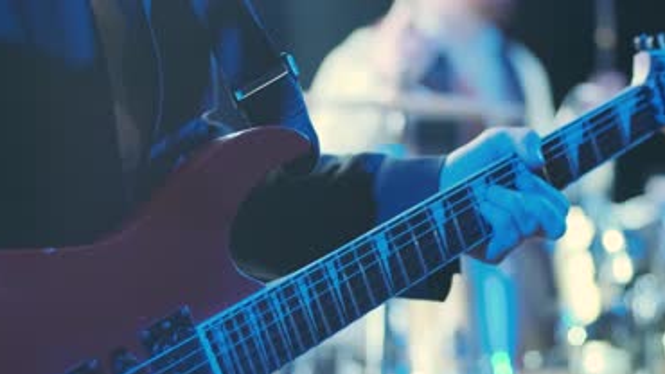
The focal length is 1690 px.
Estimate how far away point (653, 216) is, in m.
3.524
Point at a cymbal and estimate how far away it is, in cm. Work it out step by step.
Position in the image: (423, 105)
Edge pixels: (306, 99), (523, 112)
Size in the image = sqrt((523 - 306)^2 + (112 - 99)^2) = 217 px
Real size ≈ 35.1 cm
Depth = focal length * real size / size in the image = 1690 * 35.1 / 217 = 273.4 cm
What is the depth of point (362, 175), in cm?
185.8
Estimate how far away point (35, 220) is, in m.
1.630
